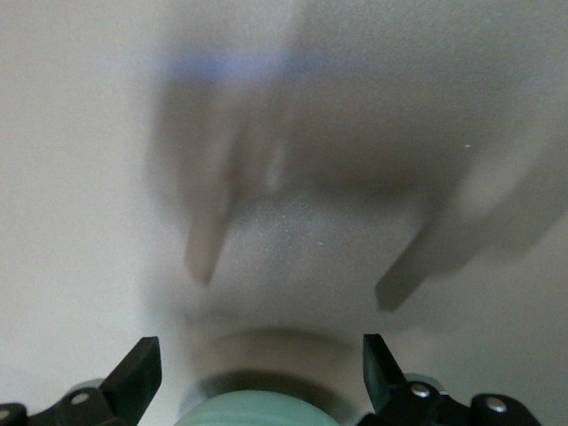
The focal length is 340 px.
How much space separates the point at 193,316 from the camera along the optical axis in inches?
7.13

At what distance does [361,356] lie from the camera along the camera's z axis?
0.18m

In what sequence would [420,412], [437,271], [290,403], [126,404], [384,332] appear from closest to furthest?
[420,412] → [126,404] → [437,271] → [384,332] → [290,403]

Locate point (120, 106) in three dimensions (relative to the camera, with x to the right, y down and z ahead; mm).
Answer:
(-60, -39, 124)

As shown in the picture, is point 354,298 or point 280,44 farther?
point 354,298

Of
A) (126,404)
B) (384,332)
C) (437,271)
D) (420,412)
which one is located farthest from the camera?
(384,332)

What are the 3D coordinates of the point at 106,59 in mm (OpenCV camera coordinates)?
(-61, -53, 116)

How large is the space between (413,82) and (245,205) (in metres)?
0.07

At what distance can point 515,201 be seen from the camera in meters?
0.12

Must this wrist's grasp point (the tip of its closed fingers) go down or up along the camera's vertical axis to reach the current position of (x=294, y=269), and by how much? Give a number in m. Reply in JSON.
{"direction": "up", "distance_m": 0.035}

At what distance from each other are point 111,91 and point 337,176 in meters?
0.09

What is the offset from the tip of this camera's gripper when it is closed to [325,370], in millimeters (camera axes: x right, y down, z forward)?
(32, 27, 25)

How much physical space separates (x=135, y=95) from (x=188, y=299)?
10.1 centimetres

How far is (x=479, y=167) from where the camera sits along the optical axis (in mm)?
116

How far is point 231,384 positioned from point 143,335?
0.202 feet

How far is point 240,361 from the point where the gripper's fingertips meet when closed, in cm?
4.4

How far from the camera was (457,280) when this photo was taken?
143 mm

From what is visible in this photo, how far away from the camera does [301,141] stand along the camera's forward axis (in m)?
0.12

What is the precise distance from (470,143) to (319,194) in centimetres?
5.4

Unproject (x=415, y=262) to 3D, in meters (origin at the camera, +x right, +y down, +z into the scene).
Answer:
(0.053, 0.020, 0.141)

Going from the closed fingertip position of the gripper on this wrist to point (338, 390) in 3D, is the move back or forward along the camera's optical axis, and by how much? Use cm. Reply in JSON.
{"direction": "forward", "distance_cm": 3.3}

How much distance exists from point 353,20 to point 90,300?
0.19m

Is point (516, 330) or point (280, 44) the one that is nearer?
point (280, 44)

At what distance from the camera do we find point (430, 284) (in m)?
0.15

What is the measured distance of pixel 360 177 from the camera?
125 millimetres

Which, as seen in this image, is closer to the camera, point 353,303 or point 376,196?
point 376,196

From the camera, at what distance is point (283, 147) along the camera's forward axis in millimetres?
124
